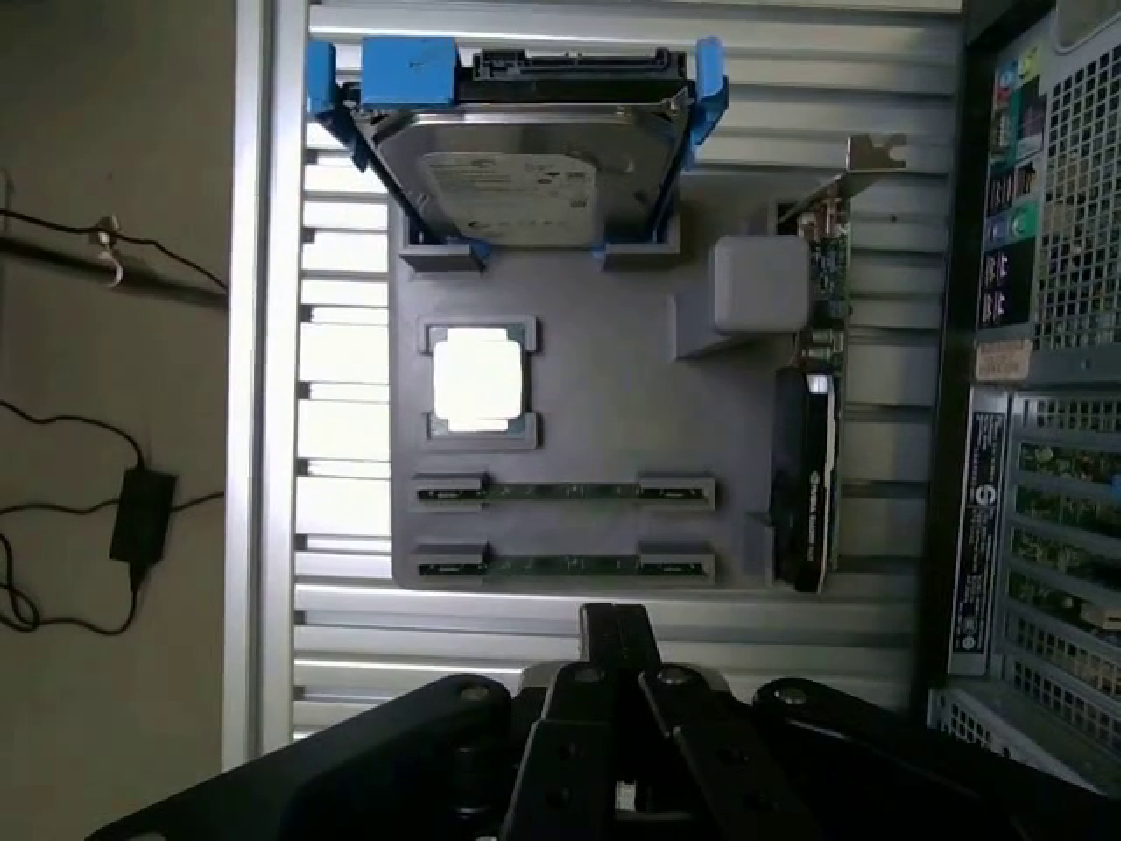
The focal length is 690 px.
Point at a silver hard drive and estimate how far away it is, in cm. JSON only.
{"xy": [528, 167], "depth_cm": 23.2}
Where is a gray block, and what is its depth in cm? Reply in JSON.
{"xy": [757, 286], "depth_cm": 20.6}
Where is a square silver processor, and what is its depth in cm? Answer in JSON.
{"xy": [477, 379], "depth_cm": 33.2}
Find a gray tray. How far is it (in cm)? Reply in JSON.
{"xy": [596, 423], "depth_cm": 34.5}
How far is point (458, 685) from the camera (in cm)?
10.4
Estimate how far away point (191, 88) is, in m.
1.19
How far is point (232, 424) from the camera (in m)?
0.35
